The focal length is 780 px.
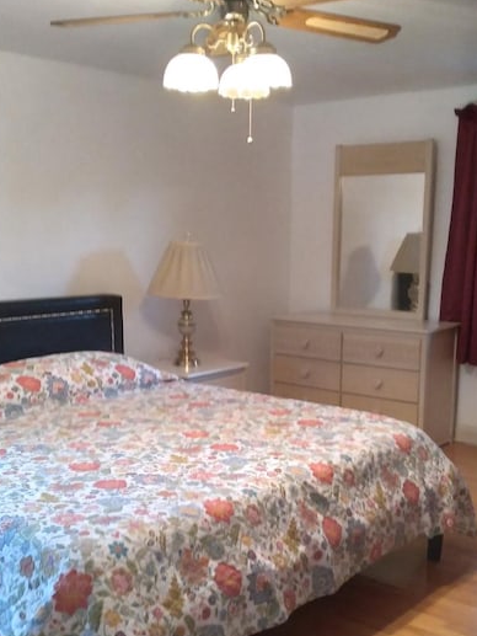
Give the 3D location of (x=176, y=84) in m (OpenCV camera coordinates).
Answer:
(-0.20, -0.73, 2.54)

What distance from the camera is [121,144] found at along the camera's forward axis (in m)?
4.39

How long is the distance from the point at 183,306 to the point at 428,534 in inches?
80.3

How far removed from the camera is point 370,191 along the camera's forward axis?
5.16 m

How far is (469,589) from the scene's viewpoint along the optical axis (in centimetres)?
293

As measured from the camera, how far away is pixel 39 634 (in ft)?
5.89

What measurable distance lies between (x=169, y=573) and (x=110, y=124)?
2.93 m

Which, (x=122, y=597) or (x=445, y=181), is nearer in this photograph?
(x=122, y=597)

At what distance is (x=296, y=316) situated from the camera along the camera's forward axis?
16.8 feet

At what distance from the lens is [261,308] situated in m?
5.42

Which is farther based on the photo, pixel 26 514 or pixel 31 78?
pixel 31 78

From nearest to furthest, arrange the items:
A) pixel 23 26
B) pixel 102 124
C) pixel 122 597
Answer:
pixel 122 597, pixel 23 26, pixel 102 124

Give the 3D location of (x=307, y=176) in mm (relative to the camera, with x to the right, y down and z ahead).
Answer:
(476, -960, 5484)

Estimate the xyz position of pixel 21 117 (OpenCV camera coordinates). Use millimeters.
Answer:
(-1052, -964, 3902)

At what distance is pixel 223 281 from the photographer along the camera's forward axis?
16.7ft

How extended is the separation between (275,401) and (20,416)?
3.61 feet

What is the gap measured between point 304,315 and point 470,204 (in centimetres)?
125

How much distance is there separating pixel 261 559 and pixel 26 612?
692 millimetres

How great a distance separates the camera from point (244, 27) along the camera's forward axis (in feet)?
8.06

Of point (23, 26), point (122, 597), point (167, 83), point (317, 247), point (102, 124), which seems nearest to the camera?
point (122, 597)

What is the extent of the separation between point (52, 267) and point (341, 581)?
232cm

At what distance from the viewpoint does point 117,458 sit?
263 cm

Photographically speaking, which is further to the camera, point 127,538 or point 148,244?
point 148,244
